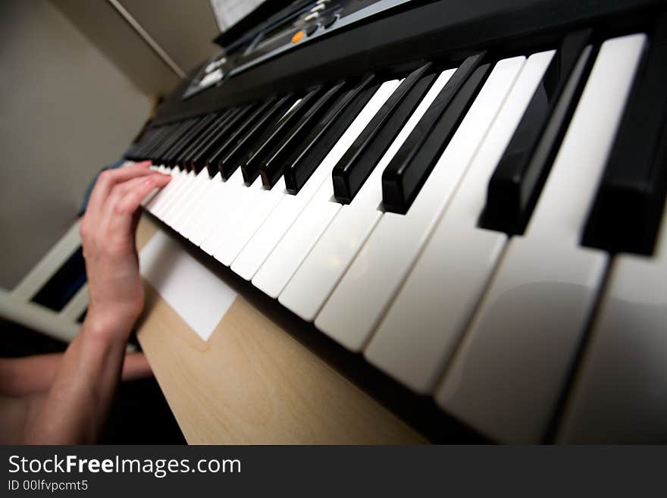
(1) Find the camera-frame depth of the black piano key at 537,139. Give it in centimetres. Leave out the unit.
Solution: 9.9
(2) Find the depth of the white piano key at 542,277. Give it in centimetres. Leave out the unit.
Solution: 9.3
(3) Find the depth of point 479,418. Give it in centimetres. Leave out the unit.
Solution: 8.8
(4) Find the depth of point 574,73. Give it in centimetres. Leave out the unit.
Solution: 10.8
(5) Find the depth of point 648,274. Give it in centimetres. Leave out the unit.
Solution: 8.6
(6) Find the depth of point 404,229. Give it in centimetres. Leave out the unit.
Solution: 11.5
